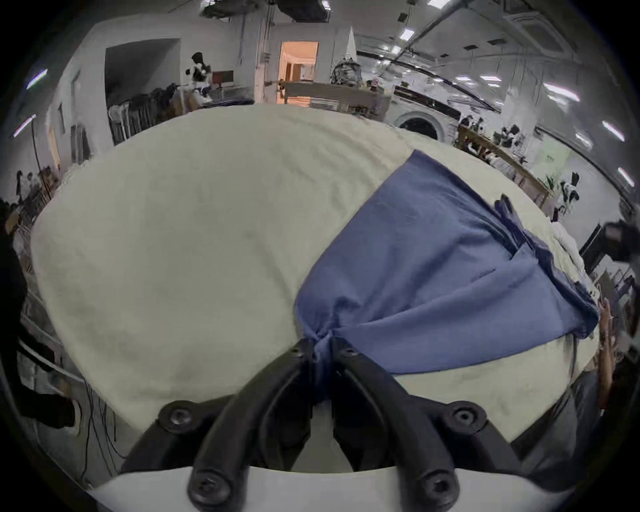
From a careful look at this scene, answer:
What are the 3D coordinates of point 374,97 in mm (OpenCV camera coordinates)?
(426, -1248, 1104)

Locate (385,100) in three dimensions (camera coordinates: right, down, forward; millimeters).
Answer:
(497, -1185, 1071)

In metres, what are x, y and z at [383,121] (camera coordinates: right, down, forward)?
(0.494, -1.051, 1.188)

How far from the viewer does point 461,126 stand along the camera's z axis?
1.01 m

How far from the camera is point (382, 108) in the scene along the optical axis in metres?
1.14

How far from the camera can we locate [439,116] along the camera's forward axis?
1.01 meters

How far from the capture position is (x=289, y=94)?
1252 millimetres

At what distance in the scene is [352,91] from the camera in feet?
3.60

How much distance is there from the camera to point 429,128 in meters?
1.13

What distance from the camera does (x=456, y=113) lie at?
37.25 inches

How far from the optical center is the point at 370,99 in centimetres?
114.0

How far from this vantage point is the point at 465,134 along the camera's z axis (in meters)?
1.05
